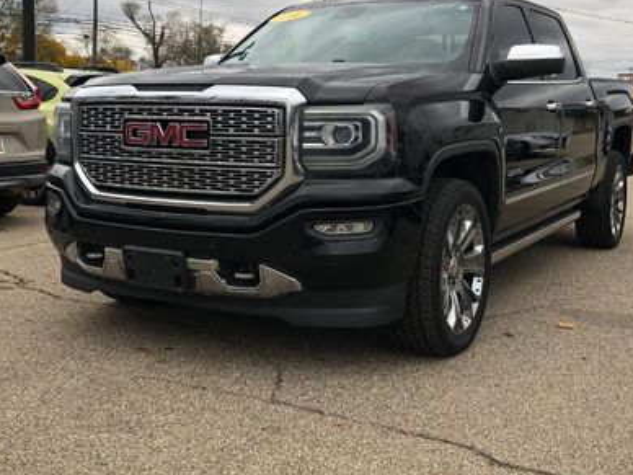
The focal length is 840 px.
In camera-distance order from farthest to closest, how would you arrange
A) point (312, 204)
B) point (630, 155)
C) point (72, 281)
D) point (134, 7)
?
point (134, 7) > point (630, 155) > point (72, 281) > point (312, 204)

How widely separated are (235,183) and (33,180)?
4.55 m

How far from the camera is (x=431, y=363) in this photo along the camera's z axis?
3909 millimetres

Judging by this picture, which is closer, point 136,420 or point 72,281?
point 136,420

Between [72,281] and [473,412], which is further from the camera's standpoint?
[72,281]

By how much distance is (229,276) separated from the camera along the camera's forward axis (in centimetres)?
355

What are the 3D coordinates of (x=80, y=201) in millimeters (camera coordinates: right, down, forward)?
(-1123, -171, 3953)

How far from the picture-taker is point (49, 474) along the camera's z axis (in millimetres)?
2767

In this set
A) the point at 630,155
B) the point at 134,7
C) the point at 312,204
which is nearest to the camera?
the point at 312,204

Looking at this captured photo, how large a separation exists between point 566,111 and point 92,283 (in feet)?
11.0

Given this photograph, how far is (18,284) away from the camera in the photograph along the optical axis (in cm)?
529

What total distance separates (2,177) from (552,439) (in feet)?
18.3

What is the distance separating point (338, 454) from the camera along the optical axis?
296 centimetres

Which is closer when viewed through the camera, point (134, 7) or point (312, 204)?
point (312, 204)

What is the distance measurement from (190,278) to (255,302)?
11.7 inches

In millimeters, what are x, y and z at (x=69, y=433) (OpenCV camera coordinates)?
(-897, 708, 3069)

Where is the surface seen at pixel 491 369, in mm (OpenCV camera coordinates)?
(796, 597, 3864)

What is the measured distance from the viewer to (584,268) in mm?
6260

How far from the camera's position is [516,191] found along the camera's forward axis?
4.73 metres

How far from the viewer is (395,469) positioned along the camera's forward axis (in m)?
2.86

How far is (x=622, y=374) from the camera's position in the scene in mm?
3842

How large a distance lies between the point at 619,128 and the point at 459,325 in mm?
3911

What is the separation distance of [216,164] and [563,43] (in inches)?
148
